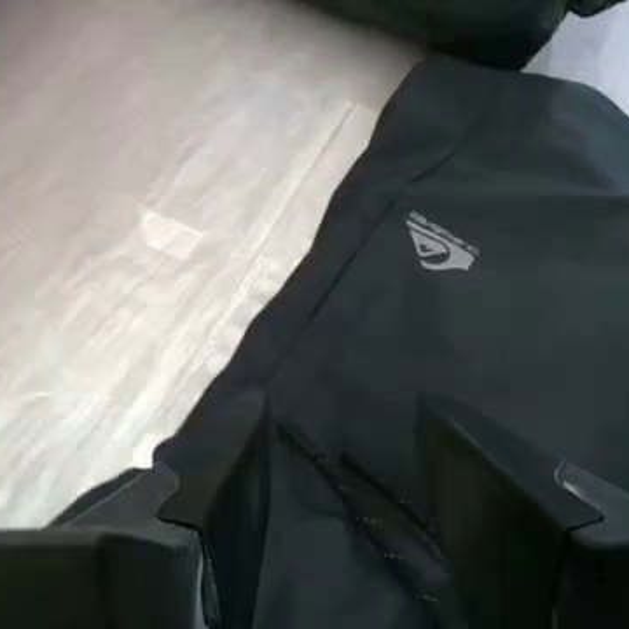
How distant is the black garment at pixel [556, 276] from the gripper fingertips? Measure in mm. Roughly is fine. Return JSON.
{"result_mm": 215}
